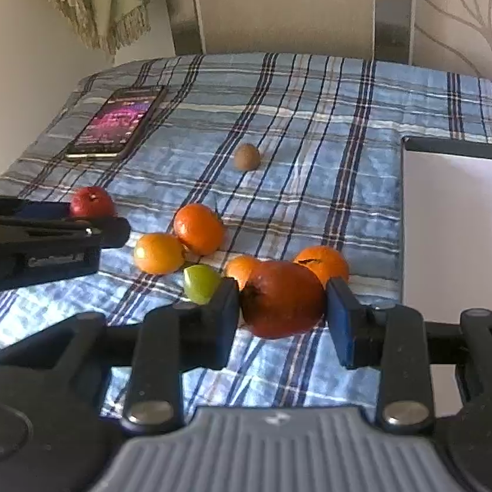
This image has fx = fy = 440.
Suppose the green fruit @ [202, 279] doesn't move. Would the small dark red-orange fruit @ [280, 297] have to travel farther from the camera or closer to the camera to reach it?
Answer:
Farther
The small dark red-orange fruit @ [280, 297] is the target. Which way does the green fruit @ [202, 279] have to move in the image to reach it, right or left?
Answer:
Right
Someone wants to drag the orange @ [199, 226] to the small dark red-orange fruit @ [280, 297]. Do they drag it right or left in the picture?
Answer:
Right
